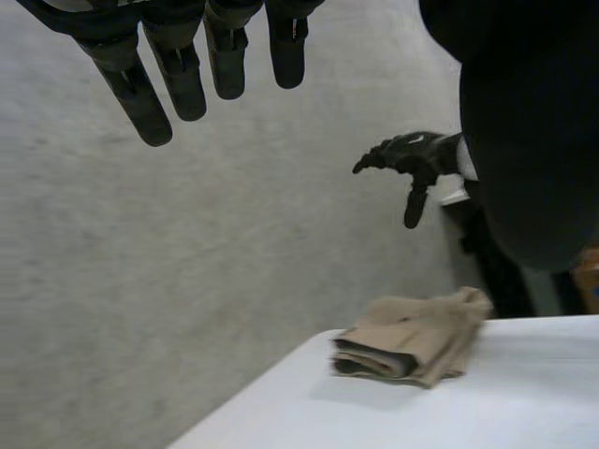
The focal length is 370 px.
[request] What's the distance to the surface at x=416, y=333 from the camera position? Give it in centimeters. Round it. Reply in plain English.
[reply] Close to 58cm.
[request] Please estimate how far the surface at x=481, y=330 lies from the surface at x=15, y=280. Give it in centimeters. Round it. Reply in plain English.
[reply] About 76cm, straight-line.
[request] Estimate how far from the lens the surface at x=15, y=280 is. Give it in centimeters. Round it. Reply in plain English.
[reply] About 55cm from the camera.
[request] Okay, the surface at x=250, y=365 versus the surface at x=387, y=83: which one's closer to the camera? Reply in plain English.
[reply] Going with the surface at x=250, y=365.
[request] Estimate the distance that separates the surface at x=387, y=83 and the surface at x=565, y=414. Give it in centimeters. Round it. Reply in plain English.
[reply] I get 142cm.
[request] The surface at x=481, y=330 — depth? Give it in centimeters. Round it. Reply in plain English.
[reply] Close to 64cm.
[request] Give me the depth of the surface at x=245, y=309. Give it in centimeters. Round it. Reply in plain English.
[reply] The depth is 83cm.
